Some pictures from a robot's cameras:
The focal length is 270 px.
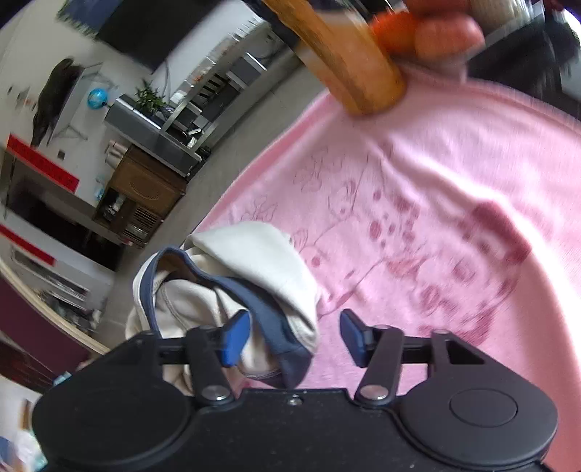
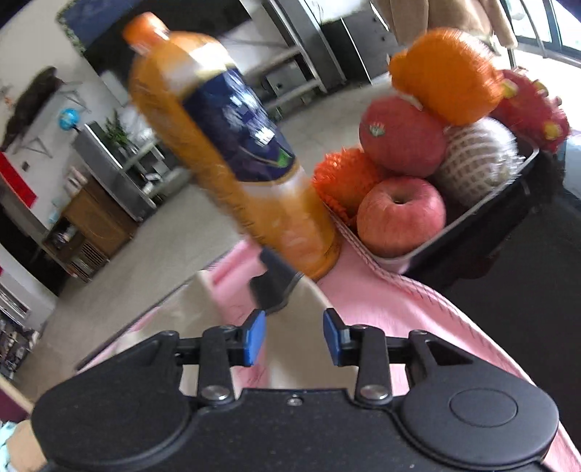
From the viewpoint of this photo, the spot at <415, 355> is 75 mm away.
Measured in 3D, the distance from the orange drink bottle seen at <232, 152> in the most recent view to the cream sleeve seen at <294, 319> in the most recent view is 148 mm.
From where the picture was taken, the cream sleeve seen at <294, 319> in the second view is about 233 mm away.
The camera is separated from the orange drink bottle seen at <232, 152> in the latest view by 186 mm.
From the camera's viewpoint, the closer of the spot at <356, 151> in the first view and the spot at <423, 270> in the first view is the spot at <423, 270> in the first view.
